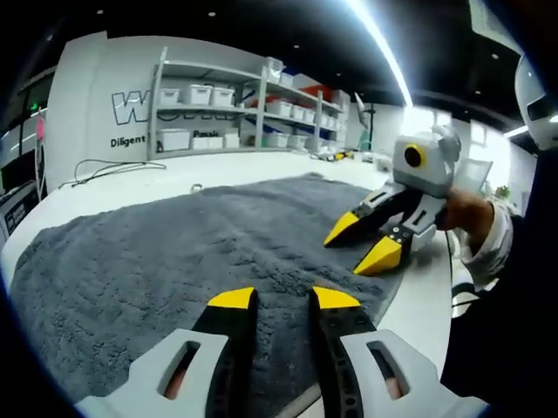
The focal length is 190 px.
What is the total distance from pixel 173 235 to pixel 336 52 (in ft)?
12.71

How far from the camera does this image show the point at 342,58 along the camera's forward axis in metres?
2.63

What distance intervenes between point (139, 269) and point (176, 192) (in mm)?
244

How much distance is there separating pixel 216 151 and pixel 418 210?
2.48m

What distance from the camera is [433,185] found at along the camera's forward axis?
0.14 m

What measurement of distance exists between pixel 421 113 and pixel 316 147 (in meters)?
3.85

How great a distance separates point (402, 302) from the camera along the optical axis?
11.4 centimetres

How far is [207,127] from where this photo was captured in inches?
100.25

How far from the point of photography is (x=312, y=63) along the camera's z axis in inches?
117.55

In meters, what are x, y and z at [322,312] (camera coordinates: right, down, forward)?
(0.020, 0.053, 0.079)

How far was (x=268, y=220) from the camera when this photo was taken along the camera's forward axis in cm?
23.9

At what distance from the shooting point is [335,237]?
0.610ft

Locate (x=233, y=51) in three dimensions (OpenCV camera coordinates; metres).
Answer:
(-0.843, -2.704, 2.276)

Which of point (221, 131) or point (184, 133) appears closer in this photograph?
point (184, 133)

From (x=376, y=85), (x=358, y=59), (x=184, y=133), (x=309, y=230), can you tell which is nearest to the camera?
(x=309, y=230)

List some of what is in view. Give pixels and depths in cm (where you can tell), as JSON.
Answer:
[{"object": "dark grey towel", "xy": [192, 252], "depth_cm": 15.8}, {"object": "white table", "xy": [427, 295], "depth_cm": 11.5}, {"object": "thin cable", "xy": [113, 170]}]

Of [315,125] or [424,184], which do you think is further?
[315,125]

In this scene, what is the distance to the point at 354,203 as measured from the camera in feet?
1.09
